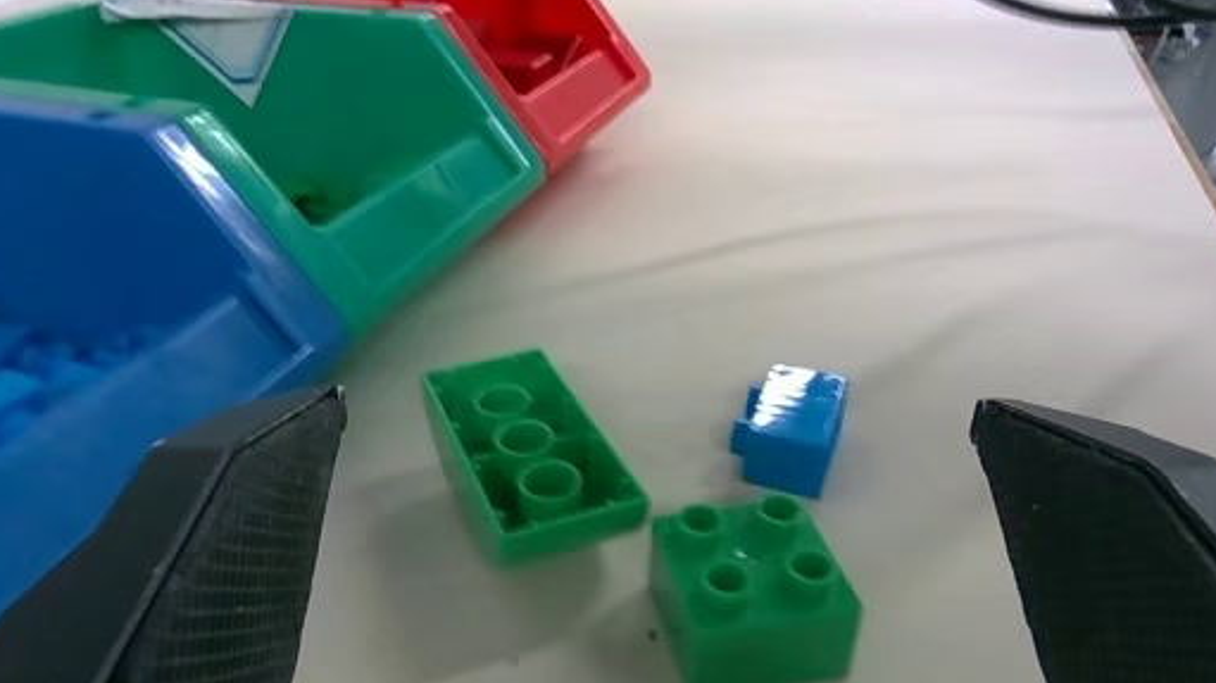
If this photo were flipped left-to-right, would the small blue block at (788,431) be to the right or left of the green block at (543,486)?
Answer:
Left.
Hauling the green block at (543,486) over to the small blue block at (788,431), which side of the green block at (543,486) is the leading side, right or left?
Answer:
Right.
